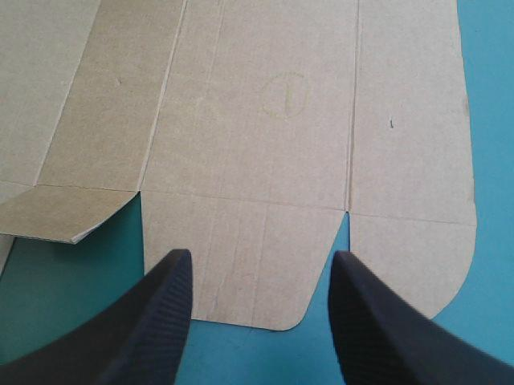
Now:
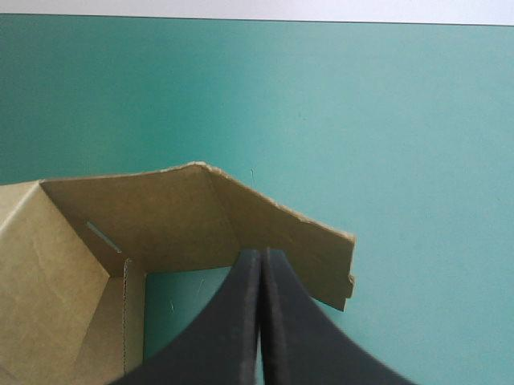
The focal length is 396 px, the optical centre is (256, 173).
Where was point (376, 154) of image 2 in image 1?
out of view
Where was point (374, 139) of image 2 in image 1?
out of view
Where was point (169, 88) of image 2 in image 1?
out of view
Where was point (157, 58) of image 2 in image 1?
out of view
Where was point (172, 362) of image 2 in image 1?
on the gripper
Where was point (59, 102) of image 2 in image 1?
out of view
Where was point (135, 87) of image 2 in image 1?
out of view
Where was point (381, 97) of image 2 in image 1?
out of view
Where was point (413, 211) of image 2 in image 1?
out of view
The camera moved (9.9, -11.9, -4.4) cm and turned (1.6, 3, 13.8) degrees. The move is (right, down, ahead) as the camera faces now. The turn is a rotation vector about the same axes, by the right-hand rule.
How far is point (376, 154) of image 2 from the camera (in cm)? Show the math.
Match in image 1: out of view, so can't triangulate
Estimated depth ≈ 43.3 cm
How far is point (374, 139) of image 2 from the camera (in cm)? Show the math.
Match in image 1: out of view, so can't triangulate
Estimated depth ≈ 44.0 cm
